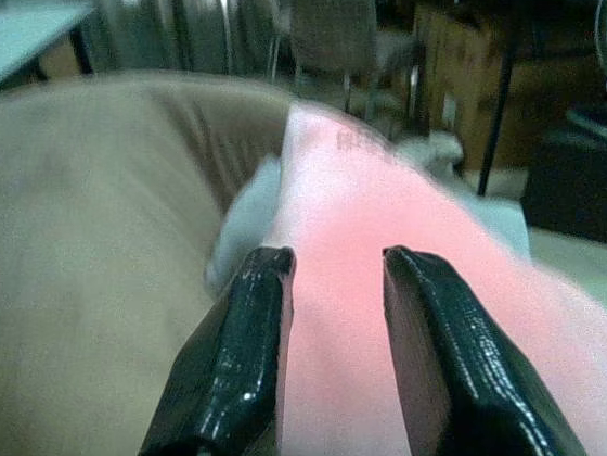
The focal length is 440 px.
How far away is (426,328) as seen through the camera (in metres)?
0.071

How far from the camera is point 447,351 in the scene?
0.213 ft

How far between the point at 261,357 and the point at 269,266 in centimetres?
2.2

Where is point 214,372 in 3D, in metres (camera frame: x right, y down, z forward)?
(-0.012, 0.020, 0.061)

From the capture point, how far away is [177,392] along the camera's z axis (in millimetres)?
62

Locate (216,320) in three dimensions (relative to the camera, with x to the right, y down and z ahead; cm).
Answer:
(-1.4, 1.5, 7.1)

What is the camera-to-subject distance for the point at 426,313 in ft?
0.237

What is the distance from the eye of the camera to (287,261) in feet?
0.295

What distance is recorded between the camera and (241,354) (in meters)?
0.064

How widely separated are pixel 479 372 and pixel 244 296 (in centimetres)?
3.7

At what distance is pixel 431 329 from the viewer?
0.228 feet

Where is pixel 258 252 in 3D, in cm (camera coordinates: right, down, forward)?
(-0.9, 0.5, 9.3)

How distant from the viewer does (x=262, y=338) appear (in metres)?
0.067

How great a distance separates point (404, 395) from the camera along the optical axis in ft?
0.284
